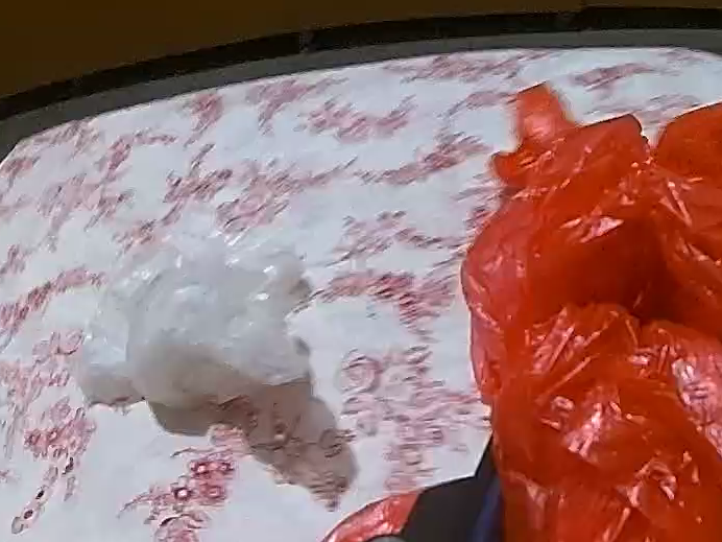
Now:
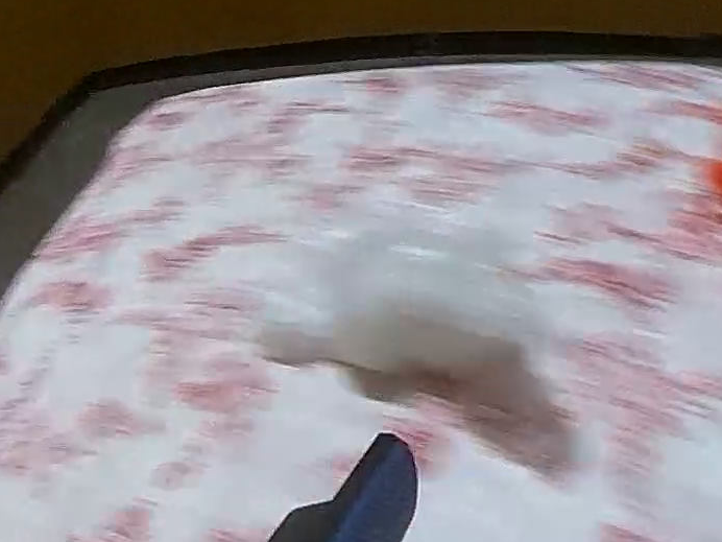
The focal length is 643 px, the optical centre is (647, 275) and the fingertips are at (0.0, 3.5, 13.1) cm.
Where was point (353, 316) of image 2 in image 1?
[141, 357]
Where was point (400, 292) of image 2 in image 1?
[170, 331]
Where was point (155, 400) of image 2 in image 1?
[8, 450]
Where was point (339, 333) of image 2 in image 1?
[135, 373]
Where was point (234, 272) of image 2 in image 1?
[67, 317]
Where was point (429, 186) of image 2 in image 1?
[237, 210]
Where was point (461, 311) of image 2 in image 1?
[219, 345]
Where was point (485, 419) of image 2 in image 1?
[272, 445]
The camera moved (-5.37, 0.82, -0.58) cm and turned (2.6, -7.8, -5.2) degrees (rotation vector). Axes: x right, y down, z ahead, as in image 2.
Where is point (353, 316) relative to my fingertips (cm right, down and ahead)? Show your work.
Same point in image 1: (141, 357)
Lens distortion: too large to triangulate
Depth by eye ≈ 20.9 cm
Right of the camera ≈ -10.3 cm
Down from the camera ≈ 1.4 cm
From the fingertips = (right, down, depth) − fingertips = (-10.3, 1.4, 20.9) − (0.0, 3.5, 13.1) = (-10.3, -2.1, 7.8) cm
Would the fingertips close on that exact spot? no
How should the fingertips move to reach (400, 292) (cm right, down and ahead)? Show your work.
Same point in image 1: (170, 331)
Lens distortion: too large to triangulate
Depth by eye ≈ 19.9 cm
Right of the camera ≈ -8.1 cm
Down from the camera ≈ 0.6 cm
From the fingertips = (right, down, depth) − fingertips = (-8.1, 0.6, 19.9) − (0.0, 3.5, 13.1) = (-8.1, -2.9, 6.8) cm
Would the fingertips close on that exact spot? no
